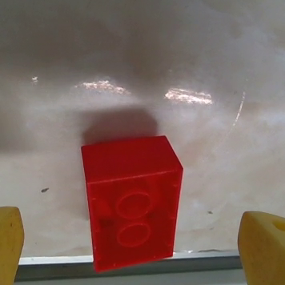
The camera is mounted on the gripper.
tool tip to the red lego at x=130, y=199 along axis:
1.3 centimetres.
